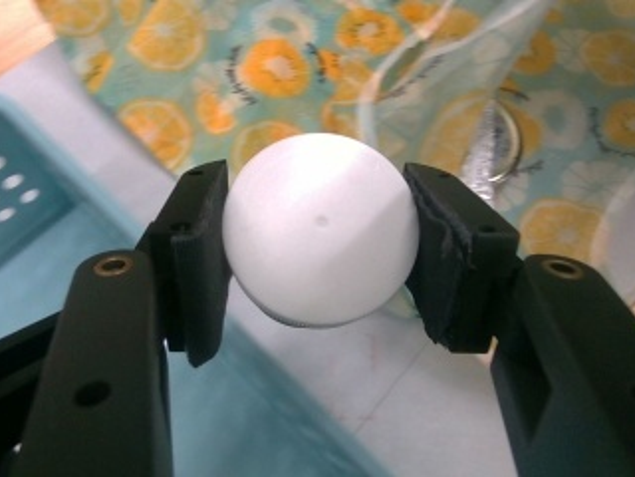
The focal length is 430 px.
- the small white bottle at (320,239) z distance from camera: 77 millimetres
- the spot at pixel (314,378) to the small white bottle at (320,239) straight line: 165 millimetres
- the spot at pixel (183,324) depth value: 73 millimetres
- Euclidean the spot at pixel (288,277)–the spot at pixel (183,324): 20 millimetres
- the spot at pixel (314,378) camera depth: 225 millimetres
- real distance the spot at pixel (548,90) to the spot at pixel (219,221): 301 millimetres
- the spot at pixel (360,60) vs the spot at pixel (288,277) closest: the spot at pixel (288,277)
